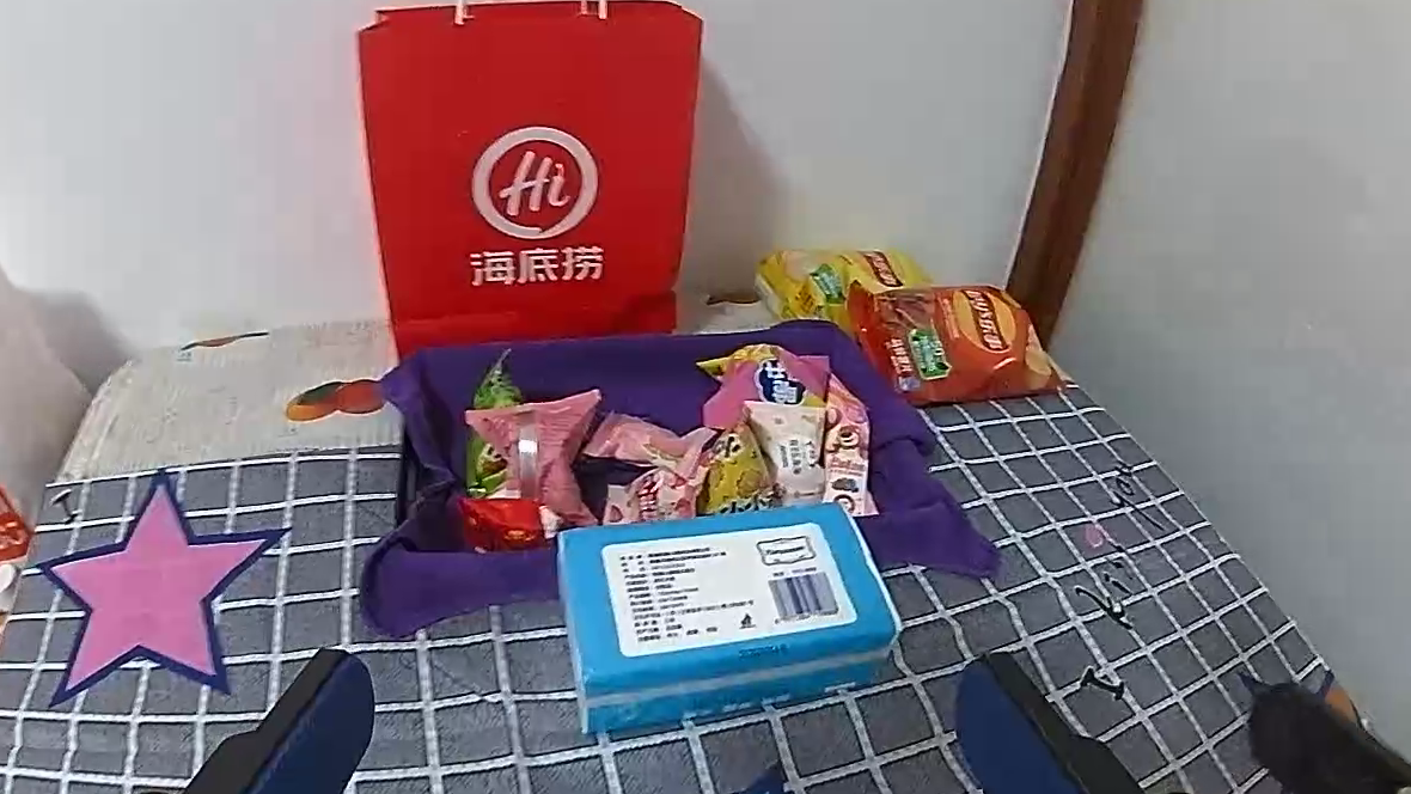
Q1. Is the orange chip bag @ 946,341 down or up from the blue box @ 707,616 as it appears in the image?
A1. up

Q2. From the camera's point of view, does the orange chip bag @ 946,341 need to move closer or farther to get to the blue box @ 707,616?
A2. closer

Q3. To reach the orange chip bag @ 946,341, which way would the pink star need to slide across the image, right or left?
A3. right

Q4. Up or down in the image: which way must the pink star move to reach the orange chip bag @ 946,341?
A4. up

